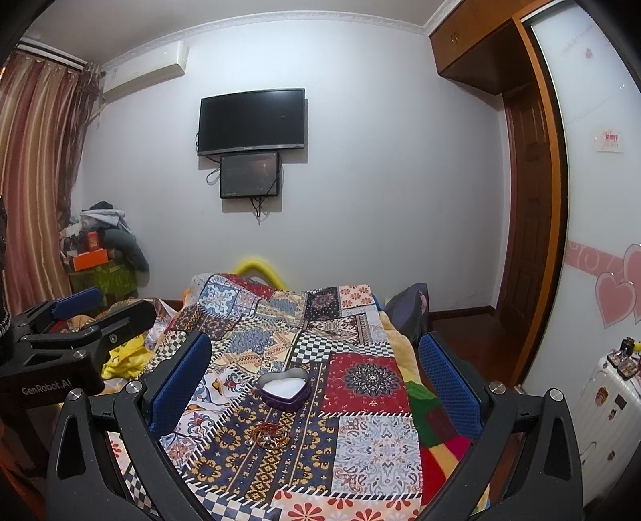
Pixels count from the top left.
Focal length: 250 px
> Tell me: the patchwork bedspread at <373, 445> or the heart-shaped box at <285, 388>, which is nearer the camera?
The patchwork bedspread, I think.
